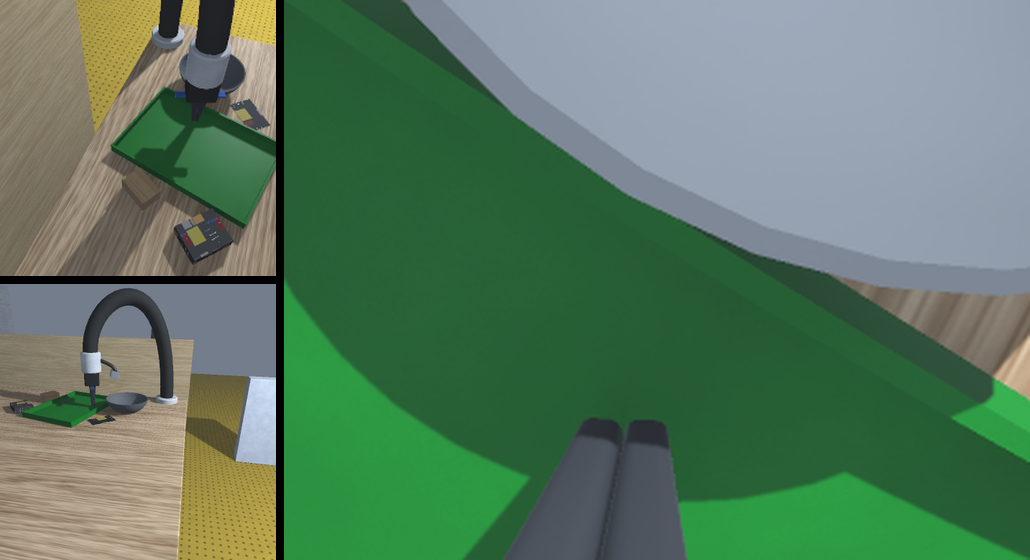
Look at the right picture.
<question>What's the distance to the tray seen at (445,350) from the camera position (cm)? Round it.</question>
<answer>13cm</answer>
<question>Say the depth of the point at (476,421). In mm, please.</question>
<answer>140mm</answer>
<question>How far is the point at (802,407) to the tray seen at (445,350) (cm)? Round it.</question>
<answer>6cm</answer>
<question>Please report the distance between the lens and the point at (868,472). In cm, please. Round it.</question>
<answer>14cm</answer>
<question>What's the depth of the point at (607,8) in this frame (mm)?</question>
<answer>84mm</answer>
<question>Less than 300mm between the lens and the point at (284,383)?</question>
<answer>yes</answer>
